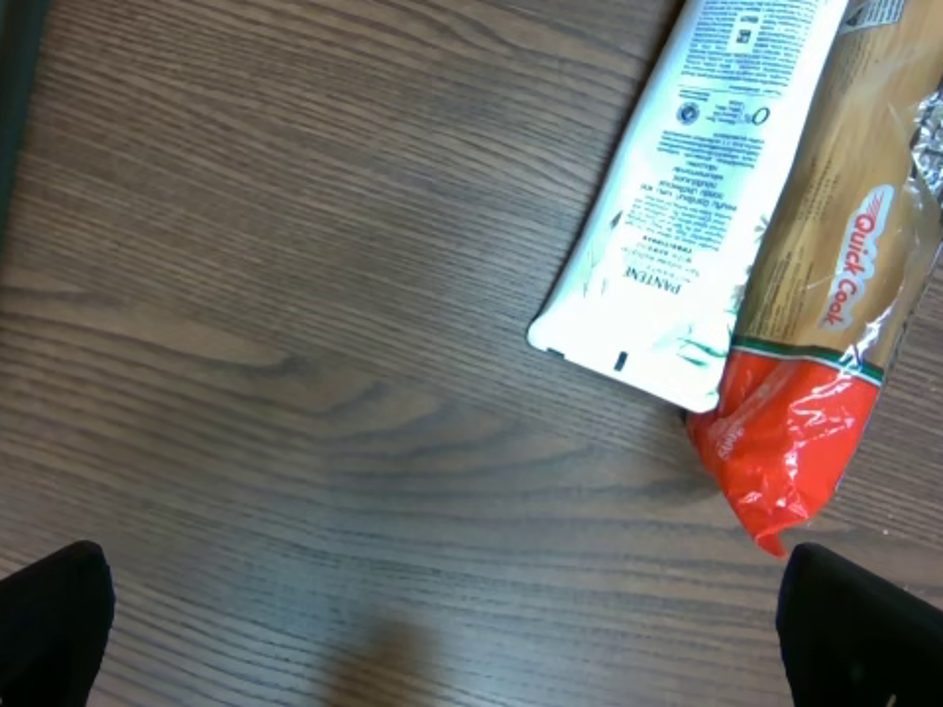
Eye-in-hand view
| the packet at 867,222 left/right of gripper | right |
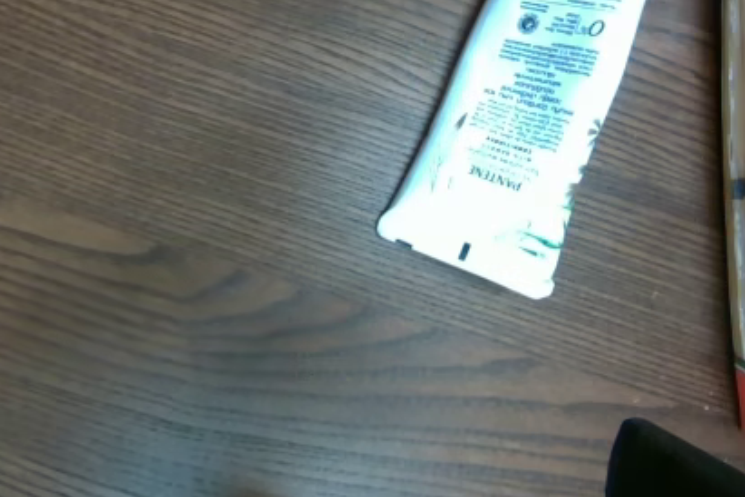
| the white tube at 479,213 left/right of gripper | right |
